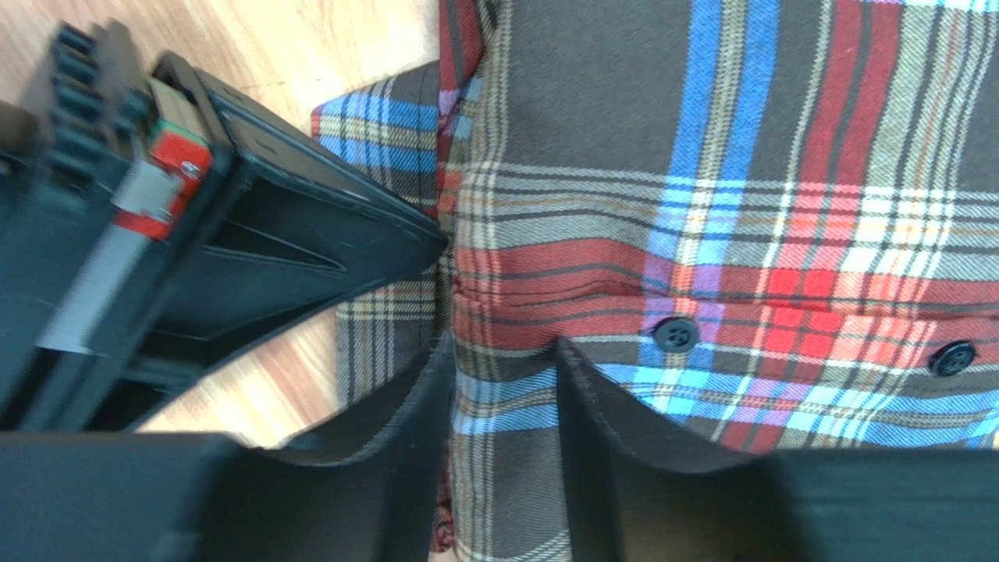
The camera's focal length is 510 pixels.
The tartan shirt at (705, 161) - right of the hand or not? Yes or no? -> Yes.
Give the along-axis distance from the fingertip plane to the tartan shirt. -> I'd say 3.2 centimetres.
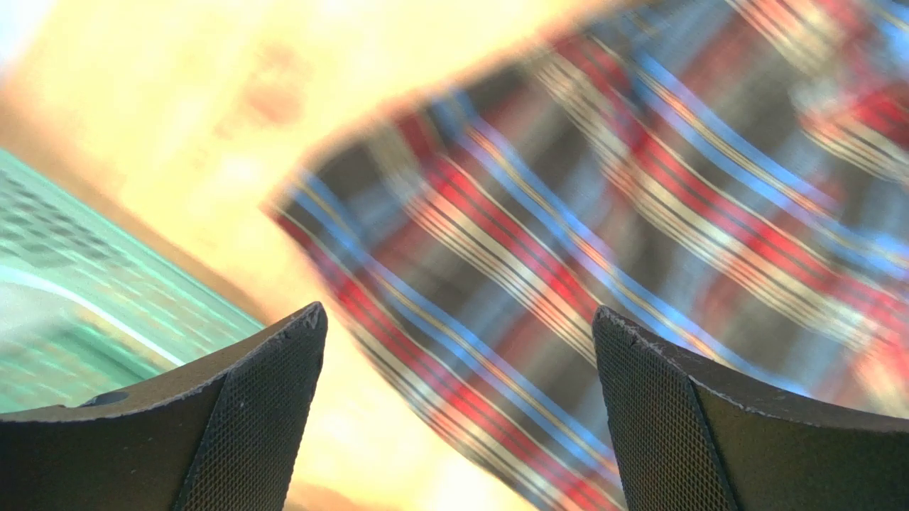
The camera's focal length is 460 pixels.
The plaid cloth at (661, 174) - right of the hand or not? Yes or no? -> Yes.
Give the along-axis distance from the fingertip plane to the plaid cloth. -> I'd say 17.3 centimetres.
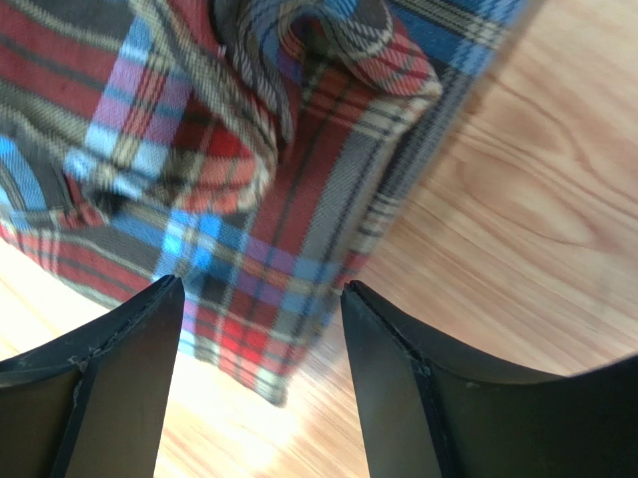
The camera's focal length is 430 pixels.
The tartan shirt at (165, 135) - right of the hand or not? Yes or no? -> No.
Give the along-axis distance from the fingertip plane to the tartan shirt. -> I'd say 1.1 centimetres.
